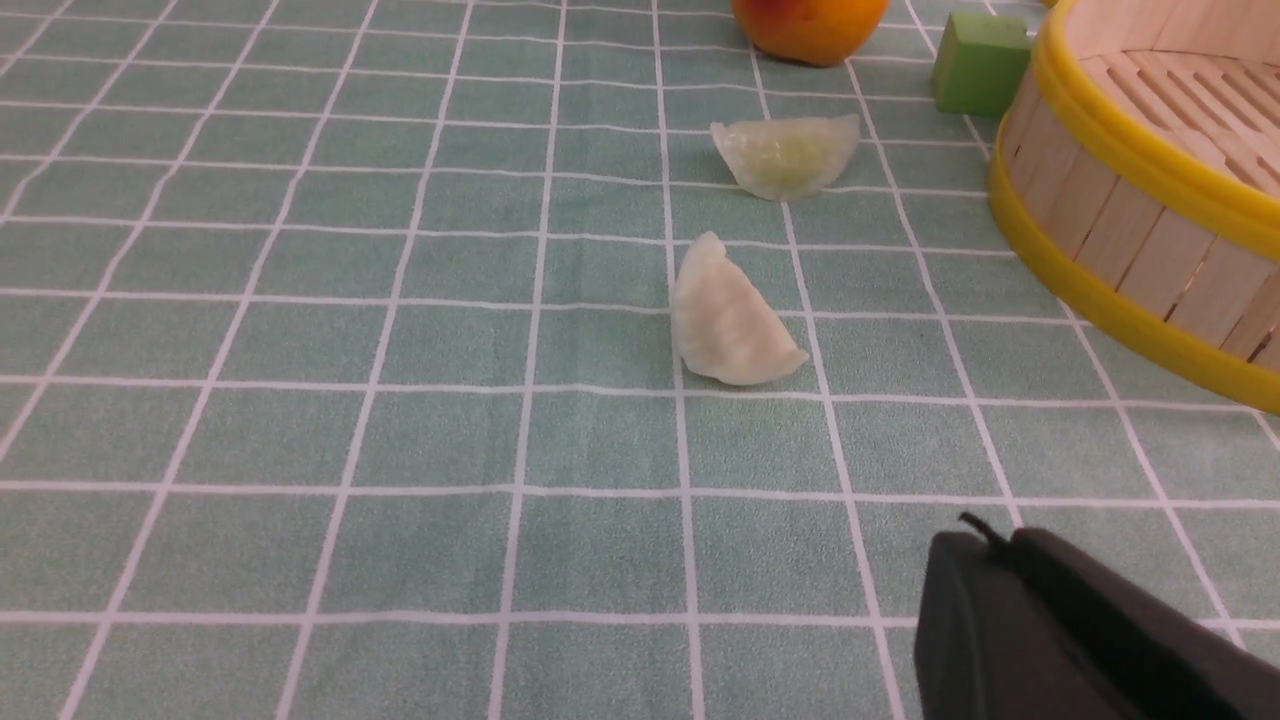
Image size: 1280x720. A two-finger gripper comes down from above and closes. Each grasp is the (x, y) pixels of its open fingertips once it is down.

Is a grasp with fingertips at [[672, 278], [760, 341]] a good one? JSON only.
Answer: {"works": false, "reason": "finger_hits_object"}

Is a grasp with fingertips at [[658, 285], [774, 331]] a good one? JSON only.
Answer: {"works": false, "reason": "finger_hits_object"}

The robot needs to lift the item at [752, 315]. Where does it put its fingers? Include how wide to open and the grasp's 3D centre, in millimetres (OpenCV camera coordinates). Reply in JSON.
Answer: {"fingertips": [[661, 326], [766, 292]], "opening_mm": 43, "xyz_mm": [24, -22, 312]}

